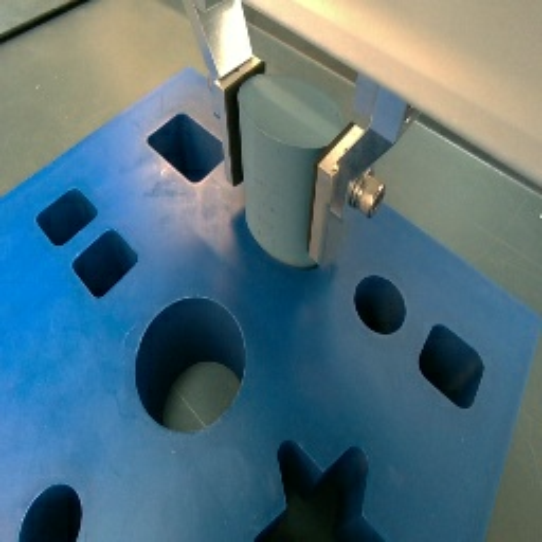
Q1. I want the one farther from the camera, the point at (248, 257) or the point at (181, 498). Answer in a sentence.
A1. Of the pair the point at (248, 257) and the point at (181, 498), the one farther out is the point at (248, 257).

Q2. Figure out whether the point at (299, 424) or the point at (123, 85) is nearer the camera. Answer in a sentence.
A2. Looking at the point at (123, 85) and the point at (299, 424), what sits nearer the lens is the point at (299, 424).

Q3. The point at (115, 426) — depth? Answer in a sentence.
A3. Measured from the camera, the point at (115, 426) is 119 millimeters away.

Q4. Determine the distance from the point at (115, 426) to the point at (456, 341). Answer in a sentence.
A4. The point at (115, 426) and the point at (456, 341) sit about 141 millimeters from each other.

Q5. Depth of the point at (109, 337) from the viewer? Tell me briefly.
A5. The point at (109, 337) is at a depth of 135 millimeters.

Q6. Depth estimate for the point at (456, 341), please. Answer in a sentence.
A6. In camera coordinates, the point at (456, 341) has a depth of 142 millimeters.

